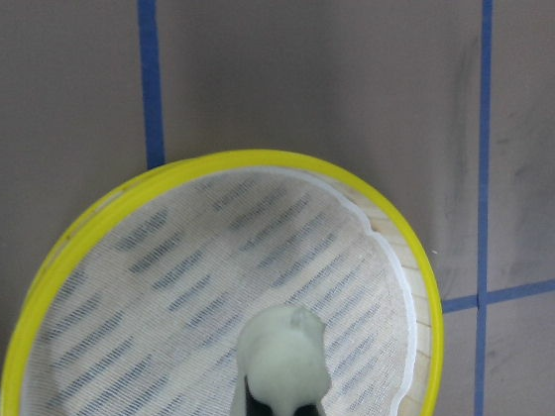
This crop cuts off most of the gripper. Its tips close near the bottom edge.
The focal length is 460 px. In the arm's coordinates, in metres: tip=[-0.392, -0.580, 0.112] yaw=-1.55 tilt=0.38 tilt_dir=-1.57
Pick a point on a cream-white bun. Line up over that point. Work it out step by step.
Cream-white bun: pixel (281, 359)
Spot straight below the gripper: (197, 326)
Error right in the picture ≈ -0.003 m
Error up in the picture ≈ 0.020 m (measured in the arm's xy plane; from this camera angle, the point appears below the landing spot)
Picture right, in the arm's axes = (cos(yaw), sin(yaw)) = (cos(-1.55), sin(-1.55)) = (0.021, -1.000)
Picture up, in the arm's axes = (-sin(yaw), cos(yaw)) = (1.000, 0.021)
Move = error right × picture right + error up × picture up = -0.003 × (0.021, -1.000) + 0.020 × (1.000, 0.021) = (0.020, 0.003) m
New position = tip + move = (-0.392, -0.580) + (0.020, 0.003) = (-0.372, -0.577) m
Distance to move = √(0.020² + 0.003²) = 0.02022 m
Already lined up (within 0.02 m)? 0.02022 ≥ 0.02, so no
